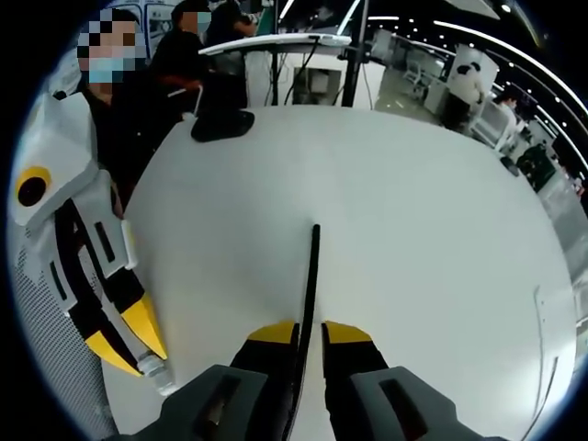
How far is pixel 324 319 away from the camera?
0.126m

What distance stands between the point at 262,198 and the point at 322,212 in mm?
59

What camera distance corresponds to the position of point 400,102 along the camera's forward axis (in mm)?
2564

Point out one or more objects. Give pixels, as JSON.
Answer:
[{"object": "cable", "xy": [313, 266]}, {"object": "gland", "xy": [157, 367]}]

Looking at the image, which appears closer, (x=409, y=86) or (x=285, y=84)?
(x=285, y=84)

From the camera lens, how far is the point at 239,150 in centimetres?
22.8

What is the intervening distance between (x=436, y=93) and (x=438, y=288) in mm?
3943

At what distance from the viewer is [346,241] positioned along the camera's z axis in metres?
0.163

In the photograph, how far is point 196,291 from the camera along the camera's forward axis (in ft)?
0.424

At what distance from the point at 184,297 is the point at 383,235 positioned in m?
0.179

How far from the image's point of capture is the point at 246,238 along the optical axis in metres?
0.159

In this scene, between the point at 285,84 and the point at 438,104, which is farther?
the point at 438,104

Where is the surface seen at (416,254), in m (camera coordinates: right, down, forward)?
(0.107, 0.025, 0.159)

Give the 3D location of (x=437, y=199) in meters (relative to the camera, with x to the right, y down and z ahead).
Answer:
(0.173, -0.037, 0.204)

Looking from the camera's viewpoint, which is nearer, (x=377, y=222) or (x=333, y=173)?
(x=377, y=222)

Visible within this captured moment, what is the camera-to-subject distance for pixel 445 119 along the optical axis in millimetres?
2225

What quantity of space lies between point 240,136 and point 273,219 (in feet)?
0.520

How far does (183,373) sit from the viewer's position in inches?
3.60
